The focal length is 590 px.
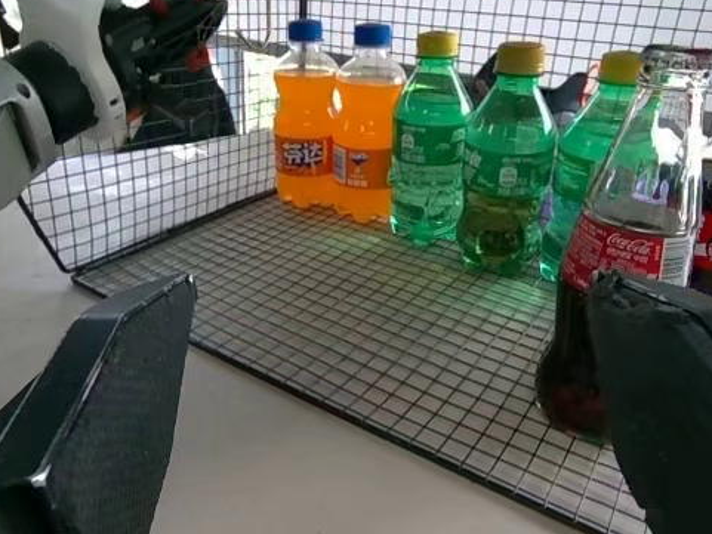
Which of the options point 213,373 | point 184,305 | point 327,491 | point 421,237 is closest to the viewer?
point 184,305

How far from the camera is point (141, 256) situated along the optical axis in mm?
433

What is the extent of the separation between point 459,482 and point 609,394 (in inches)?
7.35

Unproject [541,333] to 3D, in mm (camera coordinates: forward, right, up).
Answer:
(367, 115, -41)

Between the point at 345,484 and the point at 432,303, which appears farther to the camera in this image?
the point at 432,303

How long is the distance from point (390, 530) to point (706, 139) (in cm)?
26.0

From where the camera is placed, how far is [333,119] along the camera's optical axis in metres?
0.486

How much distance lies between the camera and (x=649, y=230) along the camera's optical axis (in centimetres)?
24.9

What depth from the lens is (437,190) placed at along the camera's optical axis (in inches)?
17.30

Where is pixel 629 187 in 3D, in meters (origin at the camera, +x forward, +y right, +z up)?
(0.252, 0.118, 0.035)

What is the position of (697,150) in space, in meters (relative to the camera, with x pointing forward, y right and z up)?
(0.249, 0.145, 0.050)

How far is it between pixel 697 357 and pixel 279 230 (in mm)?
429

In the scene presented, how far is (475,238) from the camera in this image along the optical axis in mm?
418

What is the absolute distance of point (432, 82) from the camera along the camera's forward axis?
0.419m

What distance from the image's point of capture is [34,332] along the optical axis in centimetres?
34.7

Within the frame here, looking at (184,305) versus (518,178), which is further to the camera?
(518,178)

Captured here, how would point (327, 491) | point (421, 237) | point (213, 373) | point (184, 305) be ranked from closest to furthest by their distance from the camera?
point (184, 305), point (327, 491), point (213, 373), point (421, 237)

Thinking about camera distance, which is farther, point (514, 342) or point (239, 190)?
point (239, 190)

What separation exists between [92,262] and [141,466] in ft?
1.221

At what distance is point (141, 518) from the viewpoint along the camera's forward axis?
76 millimetres

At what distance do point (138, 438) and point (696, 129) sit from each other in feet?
0.835

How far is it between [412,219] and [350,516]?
0.853 feet

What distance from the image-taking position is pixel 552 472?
0.271 metres
